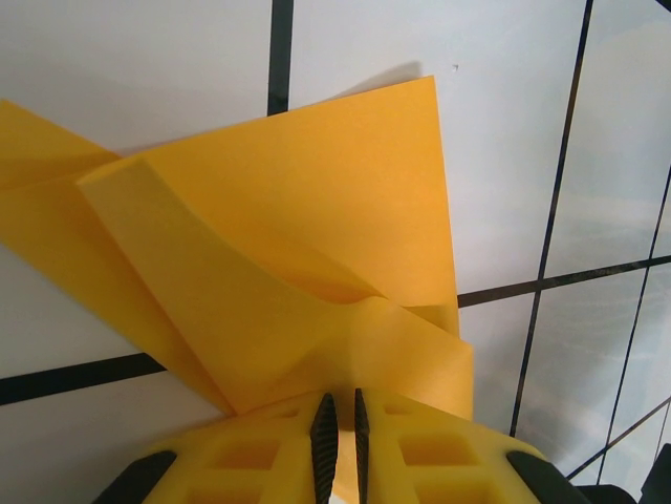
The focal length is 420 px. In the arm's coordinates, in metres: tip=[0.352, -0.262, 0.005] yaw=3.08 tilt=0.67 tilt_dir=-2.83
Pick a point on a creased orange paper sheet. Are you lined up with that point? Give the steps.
Creased orange paper sheet: at (268, 254)
Where the gripper would land if lowered straight down: (339, 405)
Gap right in the picture ≈ -0.016 m
Gap up in the picture ≈ 0.037 m
Picture right, in the arm's axes = (cos(yaw), sin(yaw)) = (cos(3.08), sin(3.08)) = (-0.998, 0.062)
Picture up, in the arm's axes = (-sin(yaw), cos(yaw)) = (-0.062, -0.998)
Move = gap right × picture right + gap up × picture up = -0.016 × (-0.998, 0.062) + 0.037 × (-0.062, -0.998) = (0.014, -0.038) m
Target = tip + move = (0.352, -0.262) + (0.014, -0.038) = (0.366, -0.300) m
Distance to move = √(0.014² + (-0.038)²) = 0.040 m
Lined up (within 0.02 m)? 0.040 ≥ 0.02, so no
